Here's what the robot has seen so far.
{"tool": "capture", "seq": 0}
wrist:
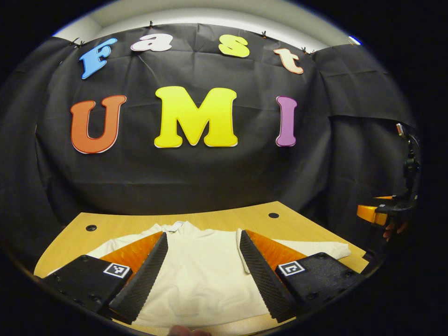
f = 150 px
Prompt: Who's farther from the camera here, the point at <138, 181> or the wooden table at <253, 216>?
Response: wooden table at <253, 216>

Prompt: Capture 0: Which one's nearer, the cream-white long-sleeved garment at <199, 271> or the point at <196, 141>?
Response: cream-white long-sleeved garment at <199, 271>

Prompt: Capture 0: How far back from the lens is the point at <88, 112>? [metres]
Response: 0.424

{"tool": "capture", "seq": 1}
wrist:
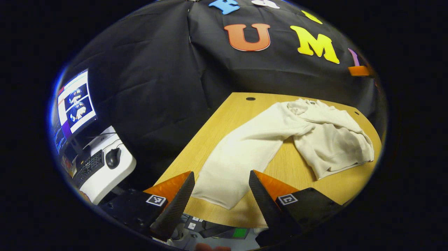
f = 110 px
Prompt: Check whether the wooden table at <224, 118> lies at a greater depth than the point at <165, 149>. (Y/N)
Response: N.

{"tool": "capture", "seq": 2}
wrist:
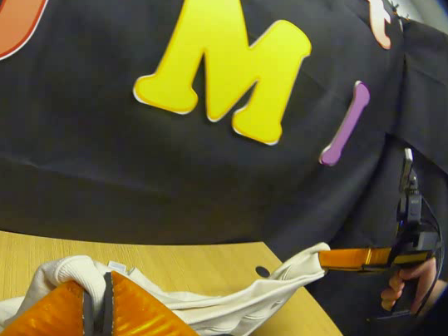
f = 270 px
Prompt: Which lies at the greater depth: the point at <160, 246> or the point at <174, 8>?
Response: point at <160, 246>

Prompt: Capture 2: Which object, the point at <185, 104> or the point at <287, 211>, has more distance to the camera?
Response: point at <287, 211>

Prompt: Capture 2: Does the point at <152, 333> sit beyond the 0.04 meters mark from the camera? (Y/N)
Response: Y.

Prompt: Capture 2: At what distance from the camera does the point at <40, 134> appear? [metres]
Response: 0.333

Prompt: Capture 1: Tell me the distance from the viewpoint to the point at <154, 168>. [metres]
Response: 0.708

